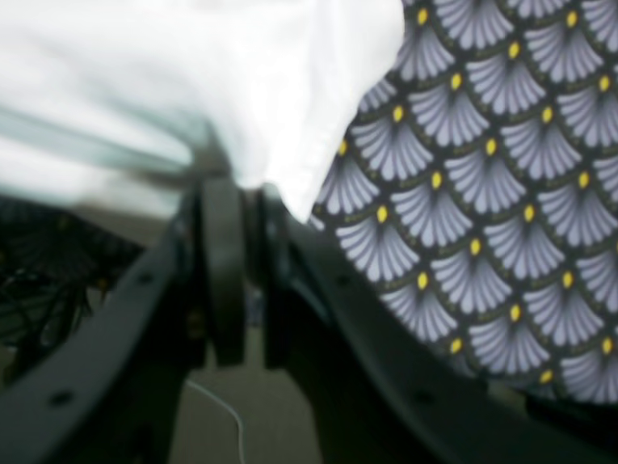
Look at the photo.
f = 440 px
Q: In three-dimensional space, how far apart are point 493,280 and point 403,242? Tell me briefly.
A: Best guess: 1.5in.
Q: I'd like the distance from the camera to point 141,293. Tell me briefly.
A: Around 3.0in.
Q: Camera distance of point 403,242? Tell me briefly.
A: Estimated at 6.8in.
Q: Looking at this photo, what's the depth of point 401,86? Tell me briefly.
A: Roughly 7.0in.
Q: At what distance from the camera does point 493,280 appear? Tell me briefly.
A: Close to 7.0in.
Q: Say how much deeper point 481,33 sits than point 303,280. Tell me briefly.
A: Around 3.8in, I think.
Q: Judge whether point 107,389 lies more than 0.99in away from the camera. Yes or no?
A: yes
